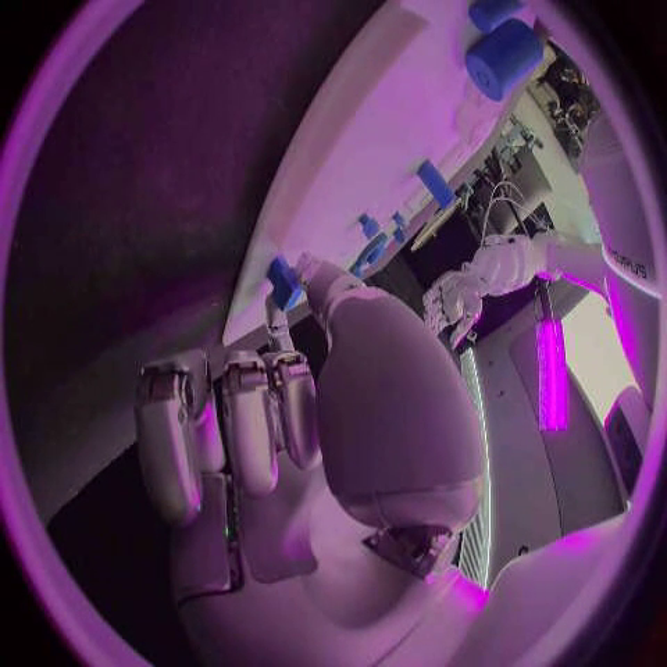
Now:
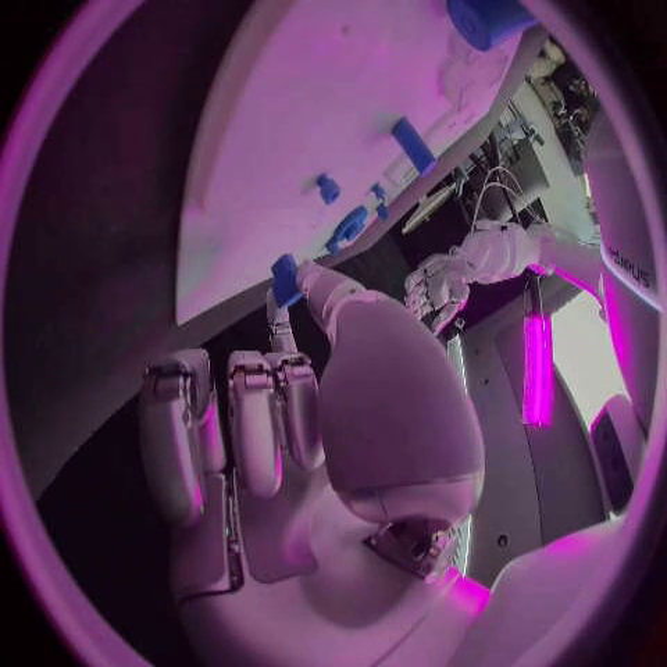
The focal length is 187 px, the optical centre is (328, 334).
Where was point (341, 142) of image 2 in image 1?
[380, 187]
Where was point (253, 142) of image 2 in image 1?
[325, 192]
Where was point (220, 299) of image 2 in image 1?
[261, 320]
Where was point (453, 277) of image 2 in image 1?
[467, 292]
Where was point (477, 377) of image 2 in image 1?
[492, 389]
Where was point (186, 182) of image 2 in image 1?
[260, 217]
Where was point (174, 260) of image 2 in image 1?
[234, 283]
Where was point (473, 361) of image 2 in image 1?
[487, 373]
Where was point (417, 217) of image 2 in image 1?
[426, 234]
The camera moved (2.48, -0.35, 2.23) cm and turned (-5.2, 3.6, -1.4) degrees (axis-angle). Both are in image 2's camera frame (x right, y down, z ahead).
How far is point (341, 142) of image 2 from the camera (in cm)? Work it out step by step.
Match in image 1: (380, 187)
Lens distortion: too large to triangulate
Depth ≈ 8.9 cm
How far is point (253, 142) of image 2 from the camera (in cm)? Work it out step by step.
Match in image 1: (325, 192)
Lens distortion: too large to triangulate
Depth ≈ 5.6 cm
